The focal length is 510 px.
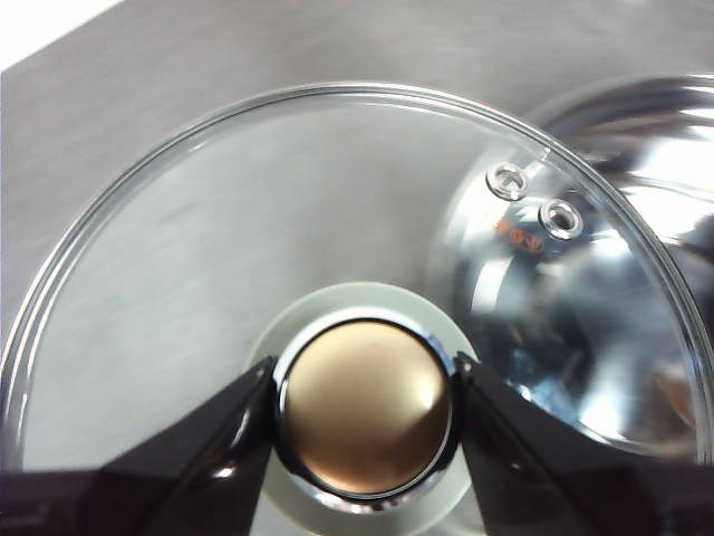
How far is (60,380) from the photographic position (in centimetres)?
42.7

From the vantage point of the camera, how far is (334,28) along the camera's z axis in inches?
18.39

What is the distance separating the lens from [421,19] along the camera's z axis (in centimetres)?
45.2

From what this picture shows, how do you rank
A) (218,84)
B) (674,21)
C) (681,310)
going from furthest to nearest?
1. (218,84)
2. (674,21)
3. (681,310)

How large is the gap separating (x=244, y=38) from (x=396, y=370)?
1.470 ft

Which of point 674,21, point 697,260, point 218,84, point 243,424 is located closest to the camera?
point 243,424

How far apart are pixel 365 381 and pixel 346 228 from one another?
29.9 cm

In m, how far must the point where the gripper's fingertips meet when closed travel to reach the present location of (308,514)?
0.042

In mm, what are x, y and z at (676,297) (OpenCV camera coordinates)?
(117, 11, 192)

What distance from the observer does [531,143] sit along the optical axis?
210 millimetres

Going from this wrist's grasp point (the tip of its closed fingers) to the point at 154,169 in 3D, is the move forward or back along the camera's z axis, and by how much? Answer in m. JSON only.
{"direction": "forward", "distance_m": 0.050}

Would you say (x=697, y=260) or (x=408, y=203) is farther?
(x=408, y=203)

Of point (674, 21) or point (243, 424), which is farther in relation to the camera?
point (674, 21)

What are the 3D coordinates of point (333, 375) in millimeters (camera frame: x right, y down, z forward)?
(-8, 27, 126)

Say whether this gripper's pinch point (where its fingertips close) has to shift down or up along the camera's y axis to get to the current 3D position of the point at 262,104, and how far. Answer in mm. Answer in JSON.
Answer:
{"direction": "up", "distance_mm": 89}

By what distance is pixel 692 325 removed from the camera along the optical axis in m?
0.189

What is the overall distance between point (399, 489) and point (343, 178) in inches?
13.11

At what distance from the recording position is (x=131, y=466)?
0.090 metres

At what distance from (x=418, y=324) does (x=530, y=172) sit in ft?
0.397

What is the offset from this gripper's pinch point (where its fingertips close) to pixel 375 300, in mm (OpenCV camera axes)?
(3, -18, 10)

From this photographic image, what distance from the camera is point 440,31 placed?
445 mm

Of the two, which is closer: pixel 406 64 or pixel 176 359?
pixel 176 359

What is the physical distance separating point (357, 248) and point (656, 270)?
245mm

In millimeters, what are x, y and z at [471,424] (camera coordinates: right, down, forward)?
(26, 39, 126)

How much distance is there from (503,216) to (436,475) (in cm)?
15.6

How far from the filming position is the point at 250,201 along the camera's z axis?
0.436m

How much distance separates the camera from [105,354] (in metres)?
0.426
